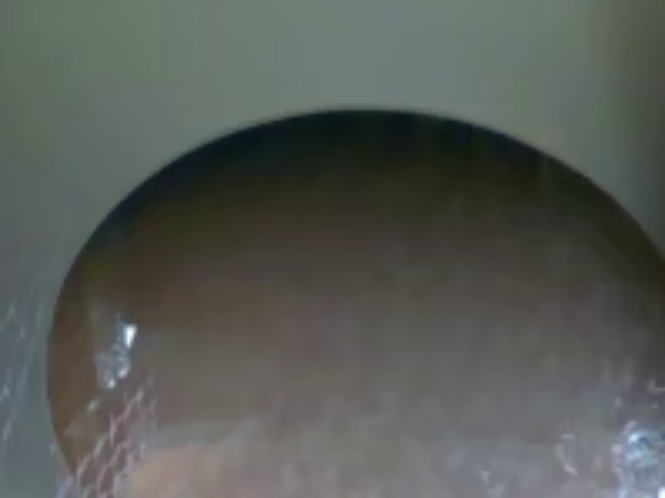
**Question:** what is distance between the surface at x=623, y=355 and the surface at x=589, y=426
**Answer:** 0.3 in

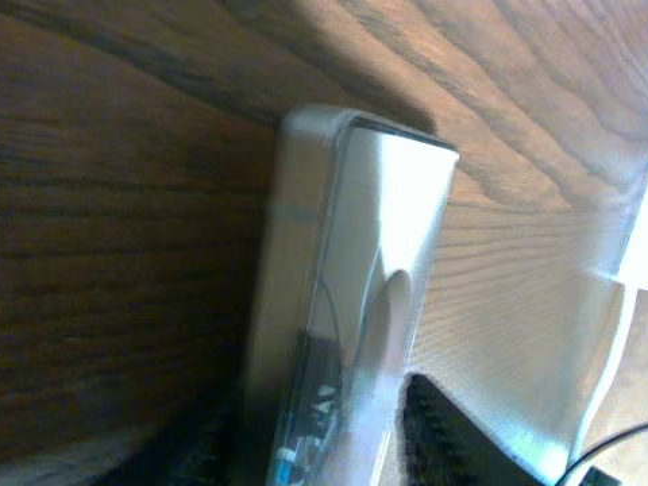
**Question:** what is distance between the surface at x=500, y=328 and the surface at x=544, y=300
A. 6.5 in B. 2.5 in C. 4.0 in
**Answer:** B

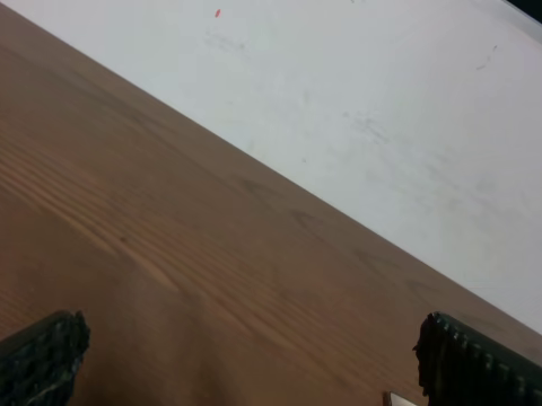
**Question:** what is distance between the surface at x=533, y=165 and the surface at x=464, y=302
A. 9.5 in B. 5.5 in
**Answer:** A

